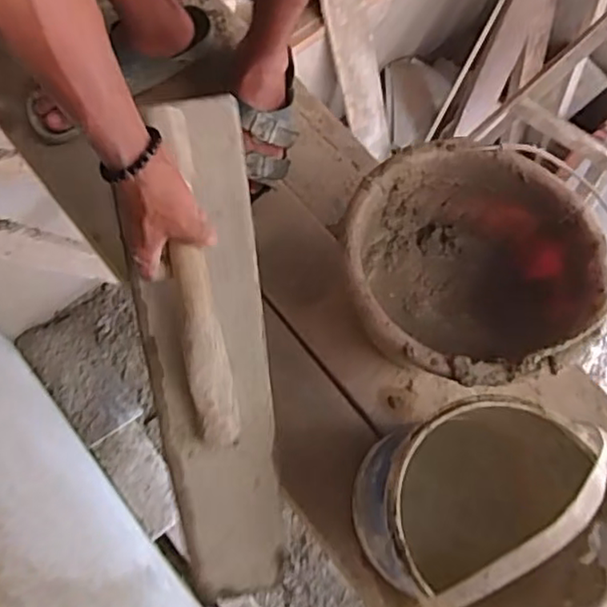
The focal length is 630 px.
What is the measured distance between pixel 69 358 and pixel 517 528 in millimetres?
2109

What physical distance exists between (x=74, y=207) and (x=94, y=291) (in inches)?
78.92

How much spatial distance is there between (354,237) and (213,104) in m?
0.20

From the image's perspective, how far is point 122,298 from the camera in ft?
8.72

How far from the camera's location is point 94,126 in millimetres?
426

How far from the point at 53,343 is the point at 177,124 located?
2.15 metres

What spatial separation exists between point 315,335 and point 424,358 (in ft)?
0.62

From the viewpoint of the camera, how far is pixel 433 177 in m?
0.68

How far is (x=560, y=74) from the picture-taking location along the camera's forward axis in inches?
98.00

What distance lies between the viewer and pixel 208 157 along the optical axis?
614 mm

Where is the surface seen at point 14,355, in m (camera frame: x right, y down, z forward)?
(-1.119, 0.199, 2.304)

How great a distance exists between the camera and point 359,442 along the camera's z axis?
704mm

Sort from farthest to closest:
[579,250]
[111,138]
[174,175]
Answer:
[579,250], [174,175], [111,138]

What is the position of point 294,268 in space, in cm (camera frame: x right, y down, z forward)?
(-1.5, -4.3, 76.3)

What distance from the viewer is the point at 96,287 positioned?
264.7 centimetres

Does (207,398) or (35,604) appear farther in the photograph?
(35,604)

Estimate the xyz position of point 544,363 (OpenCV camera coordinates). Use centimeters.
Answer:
(20.5, 5.2, 58.8)

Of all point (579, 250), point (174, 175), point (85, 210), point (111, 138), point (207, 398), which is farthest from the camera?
point (85, 210)

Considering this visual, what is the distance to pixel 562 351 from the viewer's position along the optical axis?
0.59m

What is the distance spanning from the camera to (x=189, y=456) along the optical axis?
0.59 meters

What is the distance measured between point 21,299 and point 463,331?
6.026ft

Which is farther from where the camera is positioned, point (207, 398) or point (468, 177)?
point (468, 177)

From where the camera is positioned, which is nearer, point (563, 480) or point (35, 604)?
point (563, 480)
